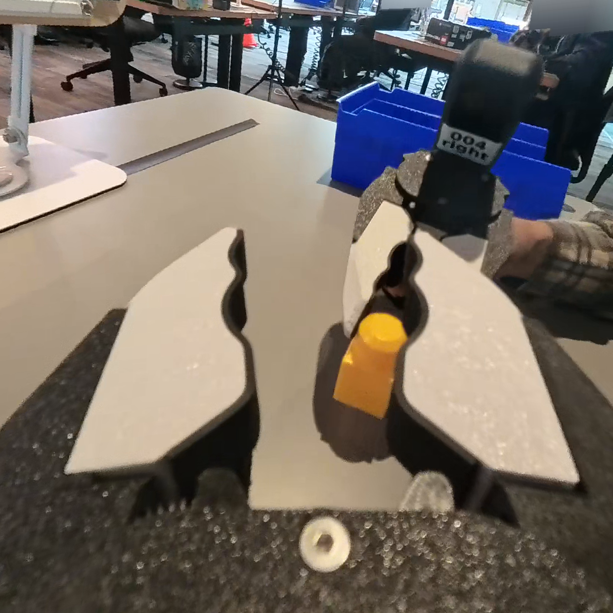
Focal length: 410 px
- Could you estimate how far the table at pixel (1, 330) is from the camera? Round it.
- 27 centimeters.
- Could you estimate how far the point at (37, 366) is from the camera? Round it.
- 25 centimeters.
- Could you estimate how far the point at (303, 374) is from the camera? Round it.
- 28 centimeters.
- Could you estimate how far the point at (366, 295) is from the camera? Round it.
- 22 centimeters.
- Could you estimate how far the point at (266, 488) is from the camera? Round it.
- 22 centimeters.
